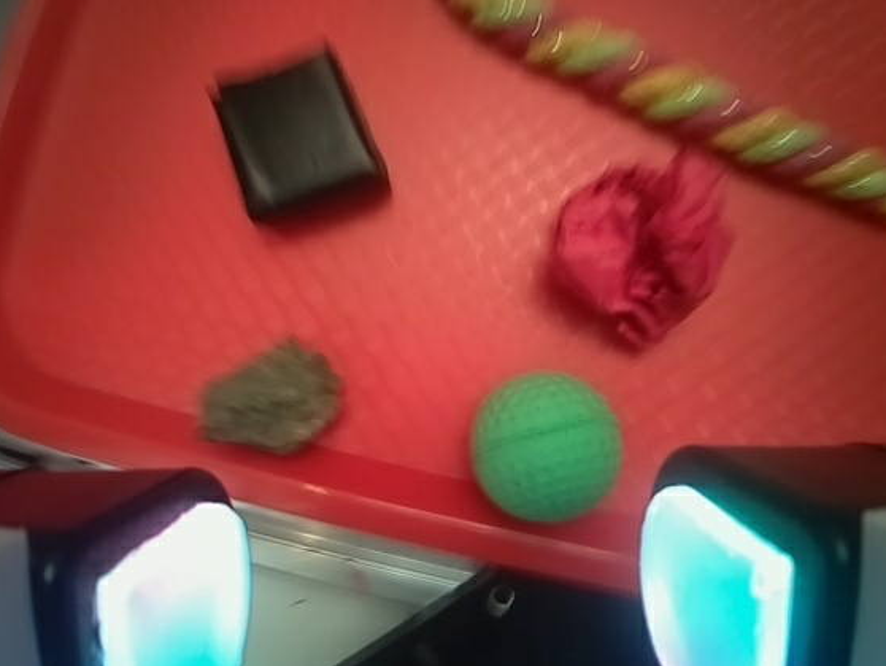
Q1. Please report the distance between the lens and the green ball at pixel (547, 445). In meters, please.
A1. ~0.140 m

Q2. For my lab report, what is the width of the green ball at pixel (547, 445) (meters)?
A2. ~0.041 m

